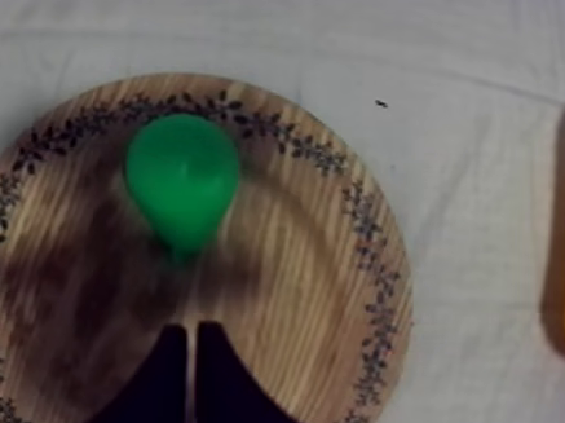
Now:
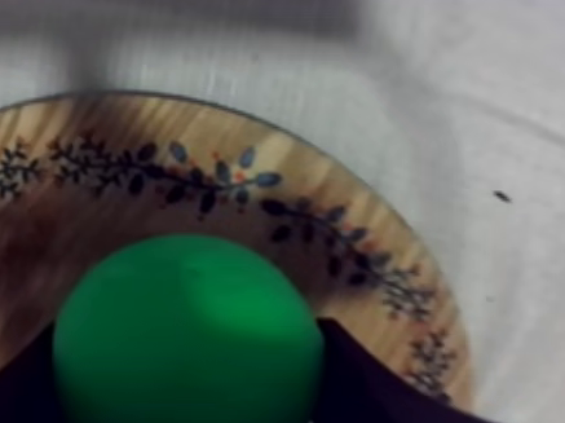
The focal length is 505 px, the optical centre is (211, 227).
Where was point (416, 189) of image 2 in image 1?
[323, 105]
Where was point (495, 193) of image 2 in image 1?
[377, 102]
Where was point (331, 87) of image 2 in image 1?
[263, 59]
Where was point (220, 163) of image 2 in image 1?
[209, 100]
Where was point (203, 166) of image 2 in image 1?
[200, 102]
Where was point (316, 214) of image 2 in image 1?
[264, 119]
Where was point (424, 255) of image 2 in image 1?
[332, 135]
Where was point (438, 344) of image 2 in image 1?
[360, 190]
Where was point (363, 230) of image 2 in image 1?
[293, 125]
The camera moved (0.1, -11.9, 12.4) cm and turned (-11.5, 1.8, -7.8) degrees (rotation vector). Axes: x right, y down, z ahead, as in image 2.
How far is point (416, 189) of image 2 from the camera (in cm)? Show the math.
Same point in image 1: (323, 105)
Lens distortion: too large to triangulate
Depth ≈ 17.9 cm
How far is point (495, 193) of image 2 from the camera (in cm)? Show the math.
Same point in image 1: (377, 102)
Lens distortion: too large to triangulate
Depth ≈ 18.1 cm
